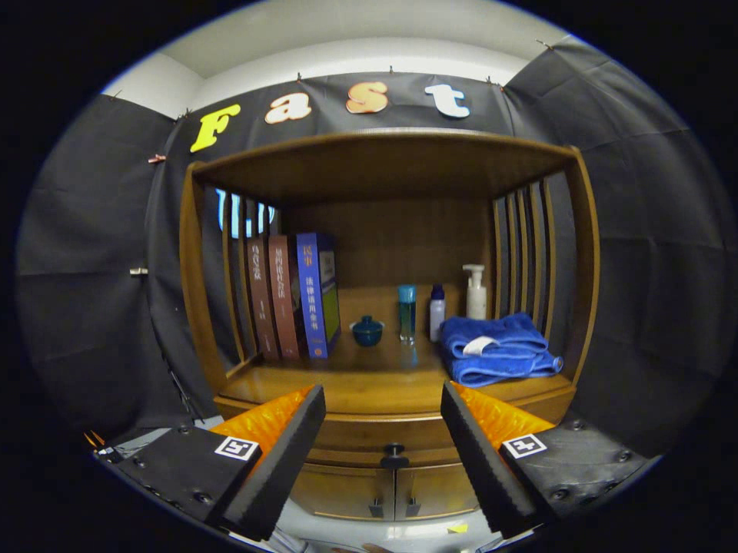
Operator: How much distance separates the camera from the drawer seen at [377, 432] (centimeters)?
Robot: ~26.1 cm
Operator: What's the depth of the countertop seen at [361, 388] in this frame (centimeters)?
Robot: ~34.8 cm
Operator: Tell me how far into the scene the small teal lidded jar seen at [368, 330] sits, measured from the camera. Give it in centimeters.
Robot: ~52.2 cm
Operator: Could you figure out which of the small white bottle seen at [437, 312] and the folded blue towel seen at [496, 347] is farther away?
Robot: The small white bottle
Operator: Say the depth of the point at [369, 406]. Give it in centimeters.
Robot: ~29.3 cm
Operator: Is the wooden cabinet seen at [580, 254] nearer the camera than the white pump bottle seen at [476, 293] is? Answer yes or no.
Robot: Yes
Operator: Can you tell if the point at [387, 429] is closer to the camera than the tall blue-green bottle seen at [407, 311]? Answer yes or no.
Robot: Yes
